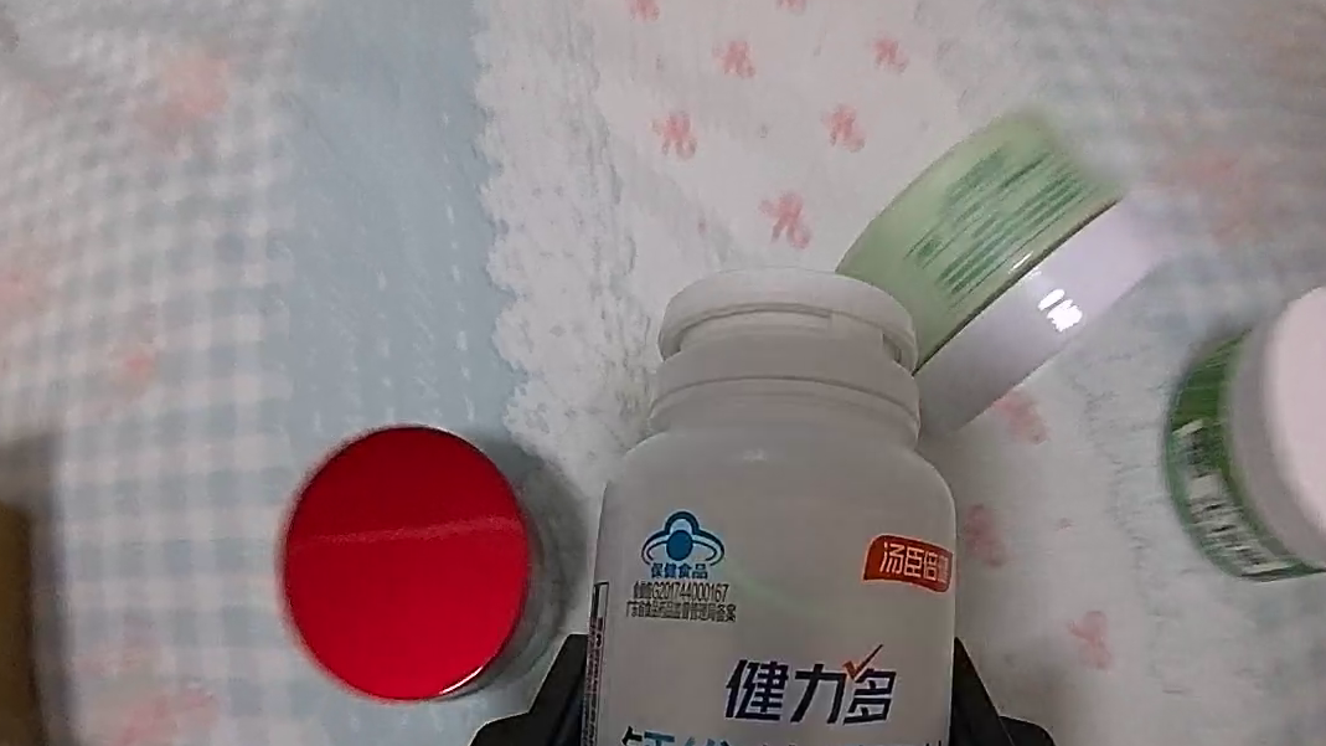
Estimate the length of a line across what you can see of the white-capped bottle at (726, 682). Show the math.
True size ≈ 4.5 cm
Edge pixels: (589, 675), (947, 694)
Size in pixels = √((947 − 589)² + (694 − 675)²) = 359 px
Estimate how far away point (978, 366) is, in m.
0.12
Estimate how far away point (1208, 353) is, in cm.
17.5
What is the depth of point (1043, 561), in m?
0.15
